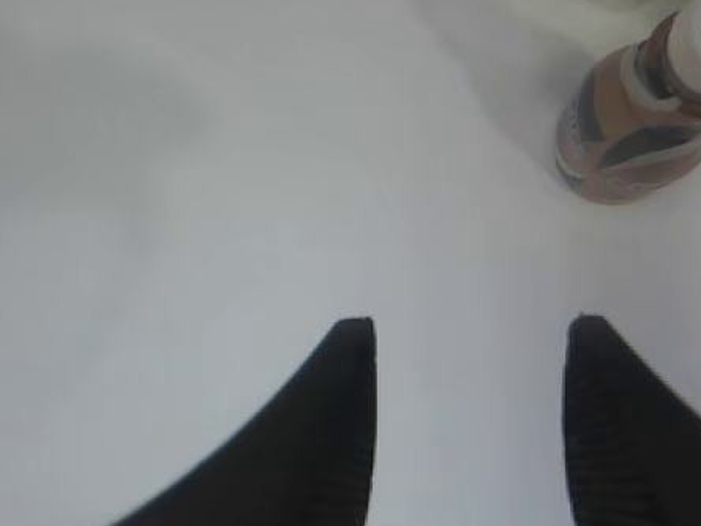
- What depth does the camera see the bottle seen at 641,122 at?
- about 27.5 centimetres
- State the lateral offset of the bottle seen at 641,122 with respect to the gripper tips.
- 6.2 centimetres right
